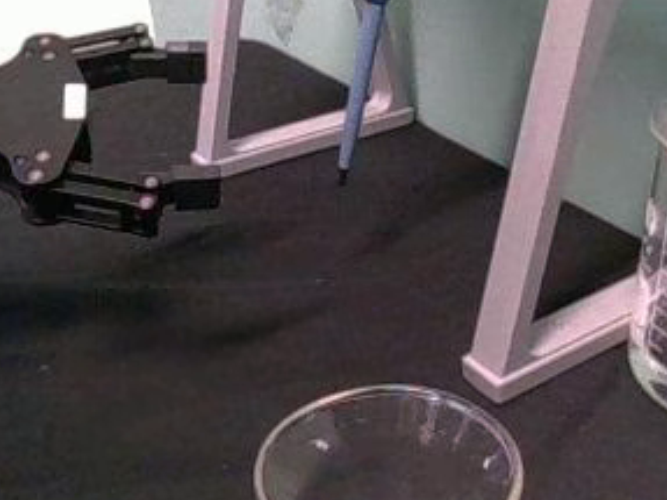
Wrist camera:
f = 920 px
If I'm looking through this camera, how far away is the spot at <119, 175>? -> The spot at <119, 175> sits about 356 millimetres away.
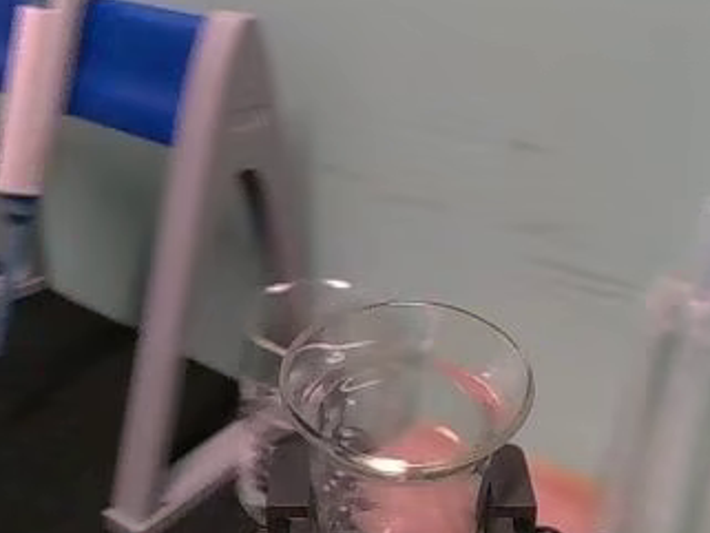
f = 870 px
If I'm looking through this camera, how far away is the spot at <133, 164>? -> The spot at <133, 164> sits about 629 millimetres away.
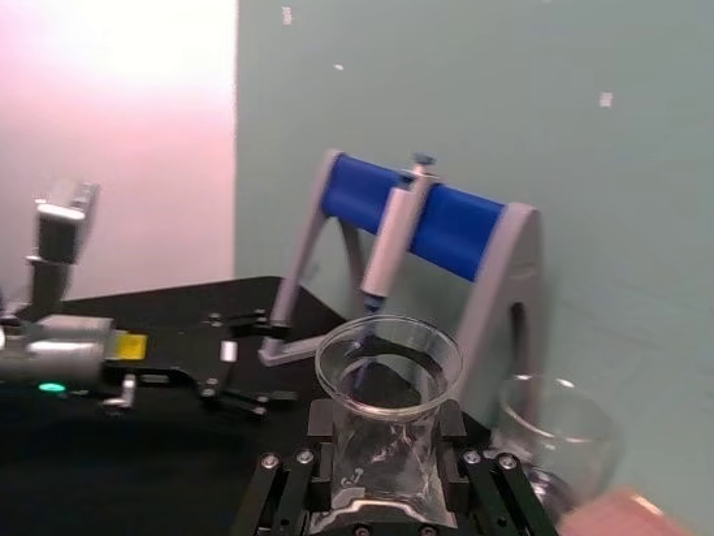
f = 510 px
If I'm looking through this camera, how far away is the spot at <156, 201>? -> The spot at <156, 201> sits about 1069 millimetres away.
